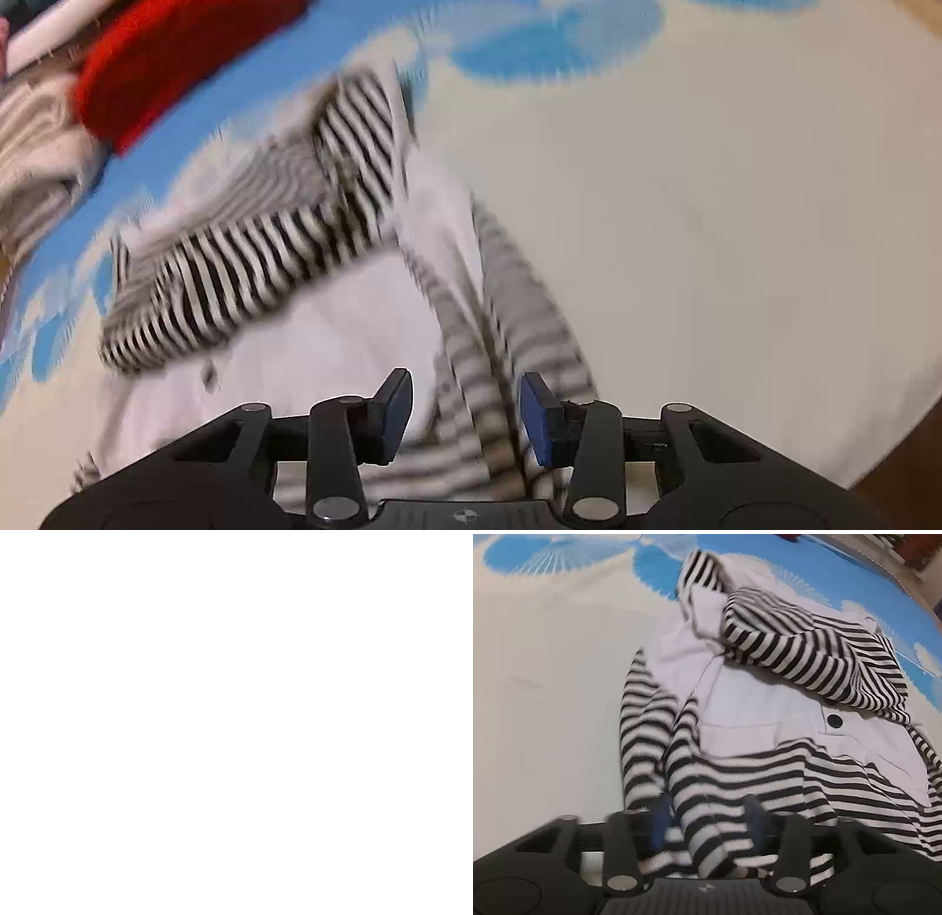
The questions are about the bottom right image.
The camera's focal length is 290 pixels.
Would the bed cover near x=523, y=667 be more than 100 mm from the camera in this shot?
Yes

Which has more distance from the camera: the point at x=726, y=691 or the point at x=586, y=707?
The point at x=726, y=691 is more distant.

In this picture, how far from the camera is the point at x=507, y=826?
I'd say 167 mm.

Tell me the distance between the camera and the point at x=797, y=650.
307 mm.

